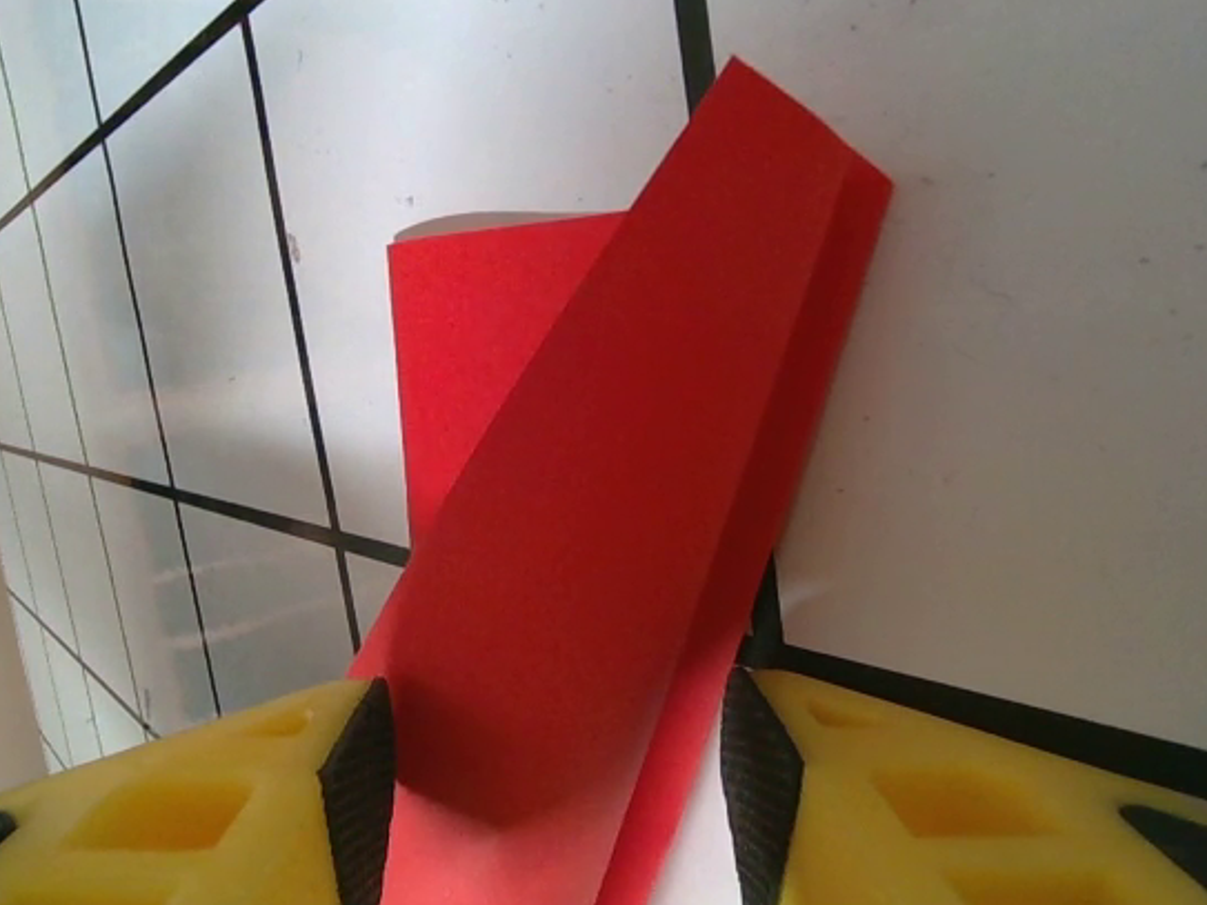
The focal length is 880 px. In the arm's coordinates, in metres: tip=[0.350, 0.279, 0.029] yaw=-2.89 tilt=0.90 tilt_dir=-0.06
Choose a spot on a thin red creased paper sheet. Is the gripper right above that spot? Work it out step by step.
Thin red creased paper sheet: at (612, 376)
Going straight down, the gripper lands at: (558, 720)
Error right in the image ~ 0.003 m
Error up in the image ~ 0.037 m
Image right, in the arm's axes = (cos(yaw), sin(yaw)) = (cos(-2.89), sin(-2.89)) = (-0.969, -0.249)
Image up, in the arm's axes = (-sin(yaw), cos(yaw)) = (0.249, -0.969)
Move = error right * image right + error up * image up = 0.003 * (-0.969, -0.249) + 0.037 * (0.249, -0.969) = (0.006, -0.037) m
Target = tip + move = (0.350, 0.279) + (0.006, -0.037) = (0.356, 0.242) m
Length of the move = sqrt(0.006**2 + (-0.037)**2) = 0.037 m
Lined up (within 0.02 m)? 0.037 >= 0.02, so no
